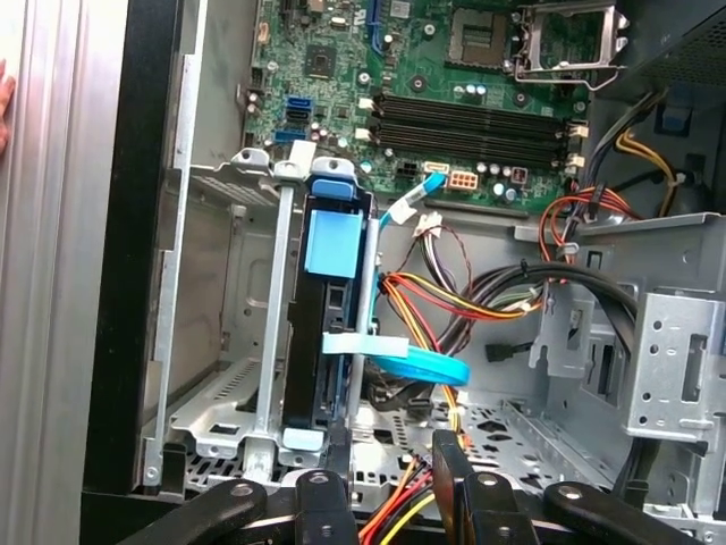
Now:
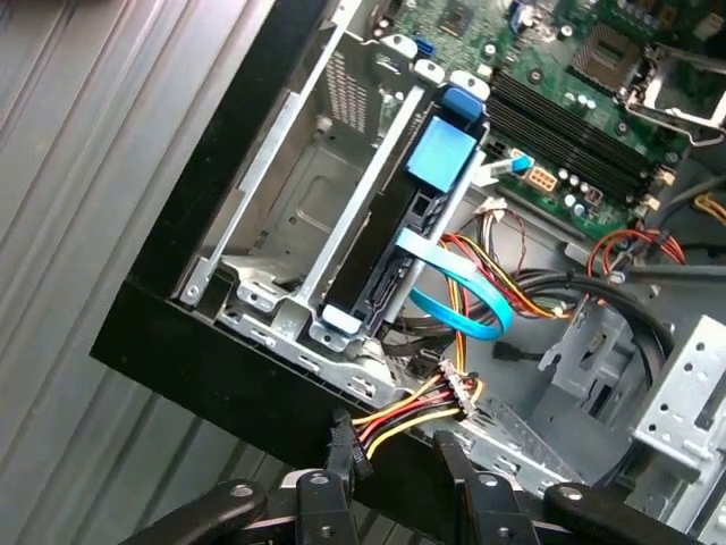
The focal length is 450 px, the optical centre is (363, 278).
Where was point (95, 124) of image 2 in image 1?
[29, 296]
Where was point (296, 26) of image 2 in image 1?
[141, 190]
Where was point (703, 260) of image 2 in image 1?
[648, 190]
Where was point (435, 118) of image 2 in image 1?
[313, 212]
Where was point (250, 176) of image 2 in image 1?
[159, 346]
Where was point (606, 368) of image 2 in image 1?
[599, 329]
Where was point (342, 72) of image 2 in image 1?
[219, 182]
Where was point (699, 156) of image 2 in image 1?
[605, 93]
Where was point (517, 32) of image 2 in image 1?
[383, 51]
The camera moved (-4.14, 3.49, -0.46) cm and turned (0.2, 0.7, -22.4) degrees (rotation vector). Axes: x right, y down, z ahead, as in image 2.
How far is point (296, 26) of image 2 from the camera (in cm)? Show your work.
Match in image 1: (141, 190)
Lens distortion: small
With the camera's turn undone = (141, 190) rotated by (-0.2, -0.7, 22.4) degrees = (185, 112)
Parallax in x = 185 - 296 = -111 px
Pixels from centre = 185 - 363 = -178 px
Depth = (focal length × move right - pixels from centre × move ahead) / parallax = (450 × (-4.14) - (-178) × (-0.46)) / (-111) = (-1863 - 81.88) / (-111) = -1944.88 / (-111) = 17.5 cm
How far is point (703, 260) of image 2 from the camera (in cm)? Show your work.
Match in image 1: (648, 190)
Lens distortion: small
With the camera's turn undone = (648, 190) rotated by (-0.2, -0.7, 22.4) degrees = (652, 305)
Parallax in x = 652 - 703 = -51 px
Pixels from centre = 652 - 363 = 289 px
Depth = (focal length × move right - pixels from centre × move ahead) / parallax = (450 × (-4.14) - 289 × (-0.46)) / (-51) = (-1863 - (-132.94)) / (-51) = -1730.06 / (-51) = 33.9 cm
